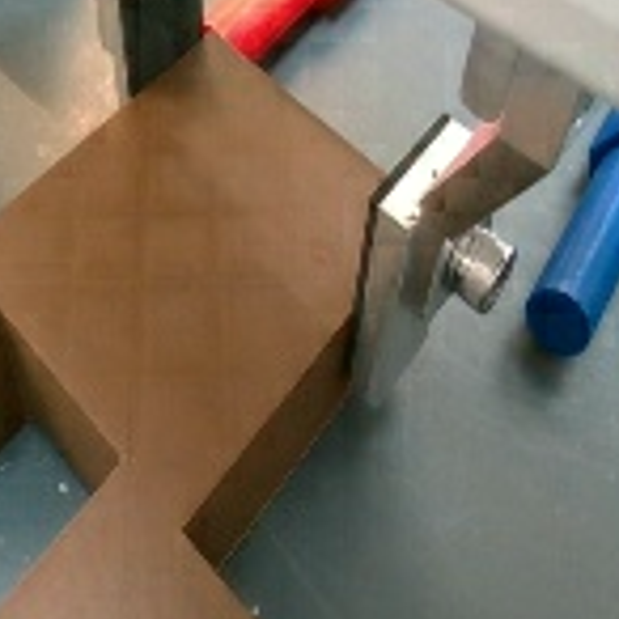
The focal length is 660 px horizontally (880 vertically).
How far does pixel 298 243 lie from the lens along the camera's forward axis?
13.7cm

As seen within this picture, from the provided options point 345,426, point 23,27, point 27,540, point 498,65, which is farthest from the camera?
point 23,27

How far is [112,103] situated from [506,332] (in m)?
0.113

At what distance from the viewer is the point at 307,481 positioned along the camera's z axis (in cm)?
13.9

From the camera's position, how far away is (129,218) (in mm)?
136

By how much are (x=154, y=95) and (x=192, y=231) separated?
34 mm

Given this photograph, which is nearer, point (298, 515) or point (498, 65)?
point (498, 65)

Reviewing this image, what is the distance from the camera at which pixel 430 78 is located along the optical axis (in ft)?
0.664

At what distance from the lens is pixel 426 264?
0.118 m

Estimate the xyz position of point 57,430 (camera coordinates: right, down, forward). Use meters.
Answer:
(-0.052, 0.019, 0.131)

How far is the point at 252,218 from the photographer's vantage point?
0.455 ft

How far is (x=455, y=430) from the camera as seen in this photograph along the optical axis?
150mm

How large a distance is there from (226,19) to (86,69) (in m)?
0.043

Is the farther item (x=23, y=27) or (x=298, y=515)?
(x=23, y=27)

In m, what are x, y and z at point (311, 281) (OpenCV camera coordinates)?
(0.000, -0.004, 0.133)

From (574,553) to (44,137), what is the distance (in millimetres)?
148

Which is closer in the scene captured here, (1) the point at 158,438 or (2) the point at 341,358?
(1) the point at 158,438

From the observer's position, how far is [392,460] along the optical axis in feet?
0.472

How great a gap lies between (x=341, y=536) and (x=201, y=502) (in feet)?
0.123

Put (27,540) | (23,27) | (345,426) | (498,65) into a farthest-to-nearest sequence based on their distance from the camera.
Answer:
(23,27) > (345,426) > (27,540) > (498,65)

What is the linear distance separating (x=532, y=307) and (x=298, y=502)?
6.4cm

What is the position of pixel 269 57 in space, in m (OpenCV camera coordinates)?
(-0.012, -0.055, 0.197)

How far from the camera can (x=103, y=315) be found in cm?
12.3
